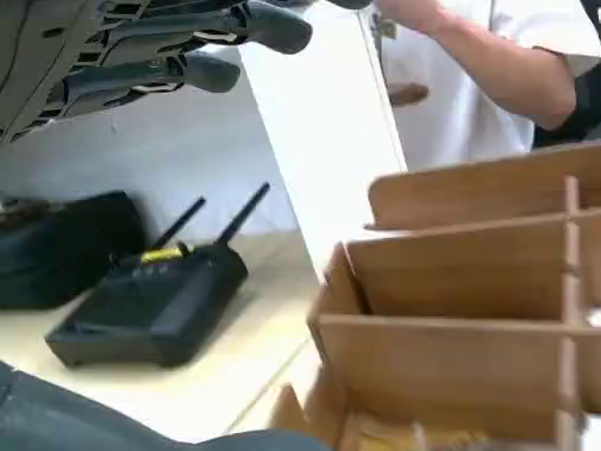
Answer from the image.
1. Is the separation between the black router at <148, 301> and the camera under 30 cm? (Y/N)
N
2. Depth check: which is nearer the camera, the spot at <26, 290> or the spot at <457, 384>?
The spot at <457, 384>
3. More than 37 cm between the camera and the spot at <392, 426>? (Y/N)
N
